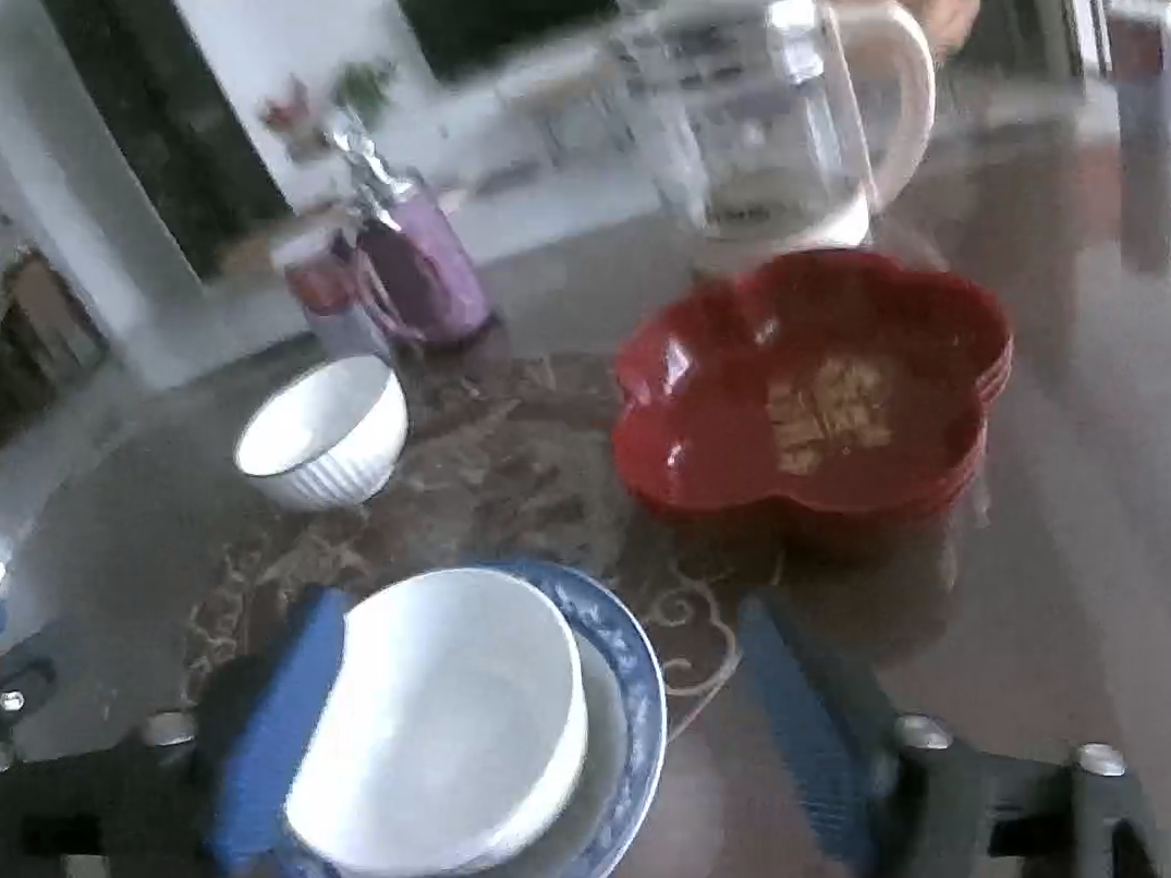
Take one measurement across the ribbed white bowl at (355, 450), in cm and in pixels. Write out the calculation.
Actual size ≈ 10.3 cm
Opposite edges: (261, 491), (400, 387)
Size in pixels = √((400 - 261)² + (491 - 387)²) = 174 px
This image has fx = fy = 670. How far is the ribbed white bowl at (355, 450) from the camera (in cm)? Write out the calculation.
Depth = focal length × actual size / size in pixels = 670 × 10.3 / 174 = 39.7 cm
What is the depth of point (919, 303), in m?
0.275
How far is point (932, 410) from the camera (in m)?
0.255
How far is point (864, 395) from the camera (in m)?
0.281
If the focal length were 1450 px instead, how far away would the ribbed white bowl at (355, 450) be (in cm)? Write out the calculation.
Depth = focal length × actual size / size in pixels = 1450 × 10.3 / 174 = 85.8 cm
